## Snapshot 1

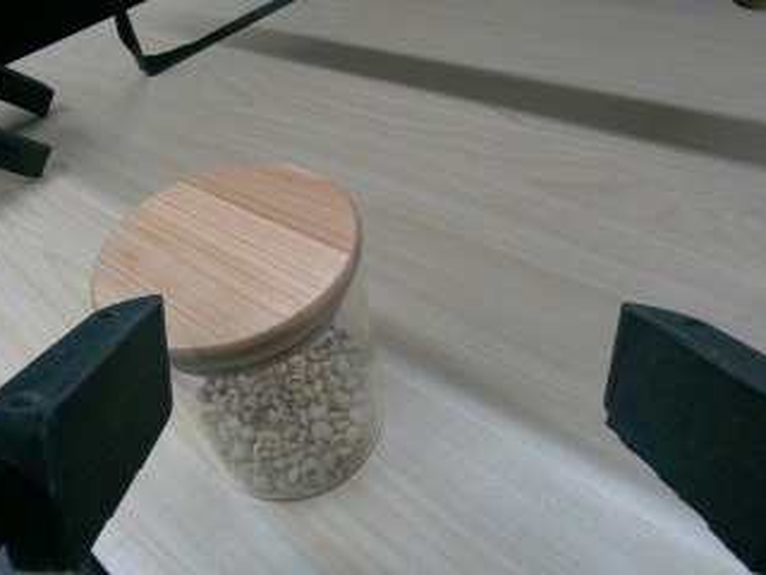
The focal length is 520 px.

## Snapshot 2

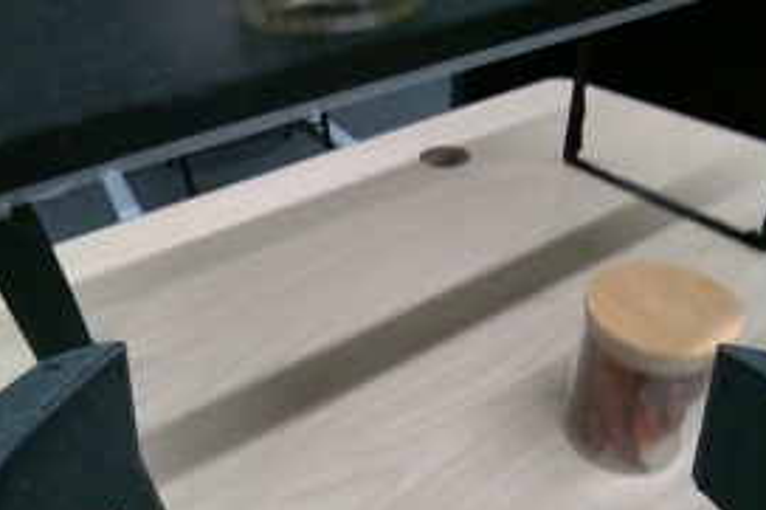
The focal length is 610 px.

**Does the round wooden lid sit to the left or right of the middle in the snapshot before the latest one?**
left

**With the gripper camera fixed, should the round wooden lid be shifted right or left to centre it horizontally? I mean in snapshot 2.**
left

